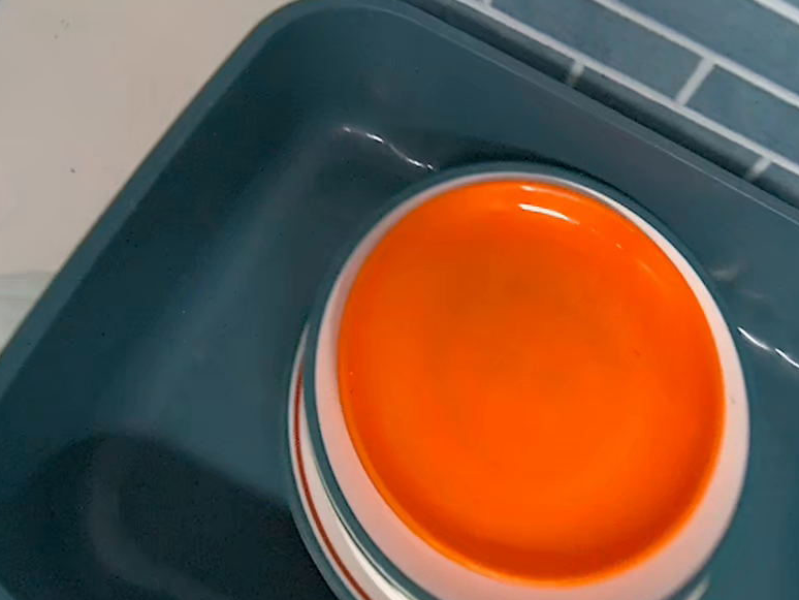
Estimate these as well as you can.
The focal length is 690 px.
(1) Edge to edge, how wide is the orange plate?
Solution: 15.1 cm
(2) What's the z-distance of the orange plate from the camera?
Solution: 26.9 cm
